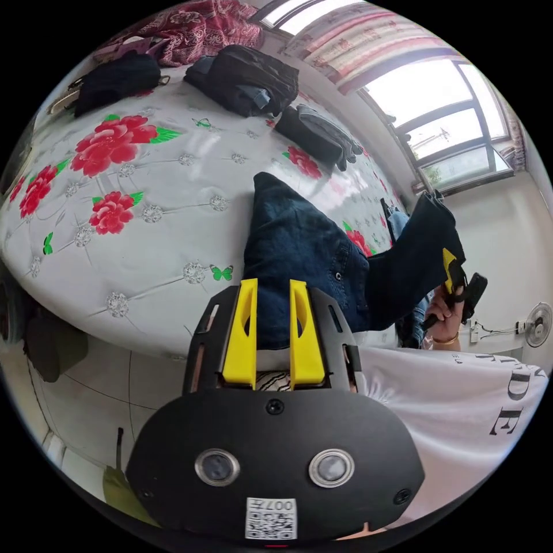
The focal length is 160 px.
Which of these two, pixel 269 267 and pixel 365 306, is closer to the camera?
pixel 269 267

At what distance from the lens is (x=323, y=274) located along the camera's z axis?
0.295 m

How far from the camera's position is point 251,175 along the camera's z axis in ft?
0.922

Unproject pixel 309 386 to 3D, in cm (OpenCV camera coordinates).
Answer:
(1.3, 4.6, 6.1)

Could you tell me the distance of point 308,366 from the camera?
65 millimetres

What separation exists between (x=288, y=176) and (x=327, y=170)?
22.8 centimetres

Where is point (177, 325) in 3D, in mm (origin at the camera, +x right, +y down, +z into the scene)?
(-122, 55, 170)

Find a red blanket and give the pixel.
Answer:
[202,23]

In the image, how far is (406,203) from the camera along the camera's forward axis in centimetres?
151.6

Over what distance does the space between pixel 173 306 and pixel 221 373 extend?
15.1cm

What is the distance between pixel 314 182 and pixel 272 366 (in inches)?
18.09

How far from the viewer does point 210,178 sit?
23.1 centimetres

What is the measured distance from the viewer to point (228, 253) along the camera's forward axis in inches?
9.08

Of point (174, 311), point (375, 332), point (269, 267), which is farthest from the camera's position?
point (375, 332)

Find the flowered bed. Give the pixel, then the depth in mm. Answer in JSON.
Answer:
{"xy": [144, 190], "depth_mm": 165}

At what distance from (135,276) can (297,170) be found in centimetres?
42.4

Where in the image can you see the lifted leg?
[415, 258]

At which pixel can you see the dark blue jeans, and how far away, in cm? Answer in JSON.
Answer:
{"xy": [300, 242], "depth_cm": 26.4}

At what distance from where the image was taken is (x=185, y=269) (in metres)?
0.189

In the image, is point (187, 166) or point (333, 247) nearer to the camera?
point (187, 166)

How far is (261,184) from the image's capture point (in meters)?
0.241
